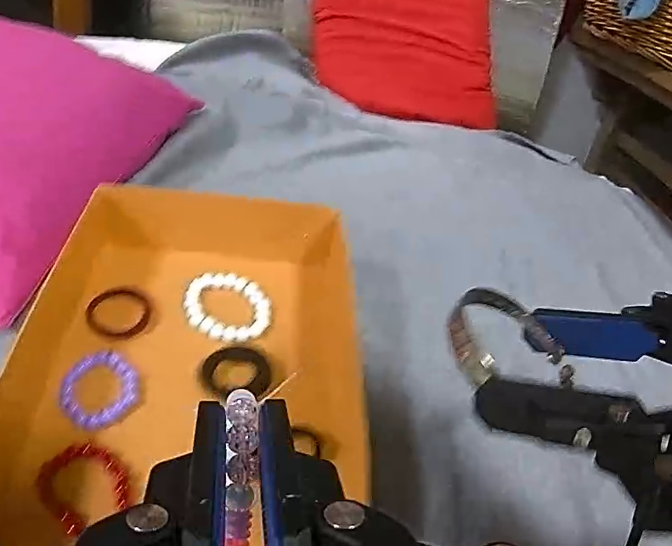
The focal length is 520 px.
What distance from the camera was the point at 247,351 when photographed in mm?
342

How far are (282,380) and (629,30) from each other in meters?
0.95

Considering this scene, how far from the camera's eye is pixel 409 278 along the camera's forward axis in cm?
47.6

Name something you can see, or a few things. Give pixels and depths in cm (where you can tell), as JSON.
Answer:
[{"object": "beaded bracelet", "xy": [240, 498]}, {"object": "orange tray", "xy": [323, 378], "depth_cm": 34.0}]

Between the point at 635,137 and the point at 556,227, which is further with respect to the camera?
the point at 635,137

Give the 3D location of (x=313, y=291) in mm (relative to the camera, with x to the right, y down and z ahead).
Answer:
(-17, 15, 415)

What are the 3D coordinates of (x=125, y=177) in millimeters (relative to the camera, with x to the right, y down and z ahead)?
(-198, -93, 463)

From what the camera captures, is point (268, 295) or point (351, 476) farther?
point (268, 295)

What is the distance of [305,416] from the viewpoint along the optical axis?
0.32m

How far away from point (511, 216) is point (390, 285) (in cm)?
25.7

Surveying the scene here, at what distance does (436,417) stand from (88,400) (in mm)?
230

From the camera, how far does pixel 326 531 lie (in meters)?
0.07

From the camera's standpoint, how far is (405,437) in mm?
327

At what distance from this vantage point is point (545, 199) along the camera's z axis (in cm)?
71.6

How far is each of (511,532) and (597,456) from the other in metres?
0.19

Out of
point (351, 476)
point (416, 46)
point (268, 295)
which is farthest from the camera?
point (416, 46)

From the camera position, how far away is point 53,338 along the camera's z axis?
30.5 cm

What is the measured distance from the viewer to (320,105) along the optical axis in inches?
30.34
